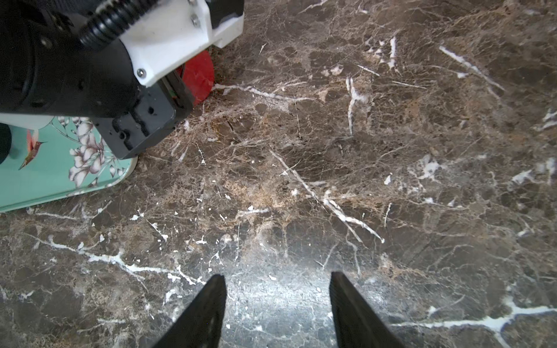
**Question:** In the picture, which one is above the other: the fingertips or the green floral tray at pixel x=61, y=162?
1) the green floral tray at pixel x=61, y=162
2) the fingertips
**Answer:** 1

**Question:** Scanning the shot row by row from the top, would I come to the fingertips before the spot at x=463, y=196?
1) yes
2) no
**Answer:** 2

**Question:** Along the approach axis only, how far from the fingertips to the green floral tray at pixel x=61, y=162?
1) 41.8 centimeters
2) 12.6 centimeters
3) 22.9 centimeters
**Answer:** 3

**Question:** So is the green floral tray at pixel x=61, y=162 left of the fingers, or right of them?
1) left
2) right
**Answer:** 1

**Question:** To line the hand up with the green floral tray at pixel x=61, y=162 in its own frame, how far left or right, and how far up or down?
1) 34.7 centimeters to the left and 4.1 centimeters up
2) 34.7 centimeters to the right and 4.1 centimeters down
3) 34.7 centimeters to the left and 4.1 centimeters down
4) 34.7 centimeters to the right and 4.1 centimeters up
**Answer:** 3

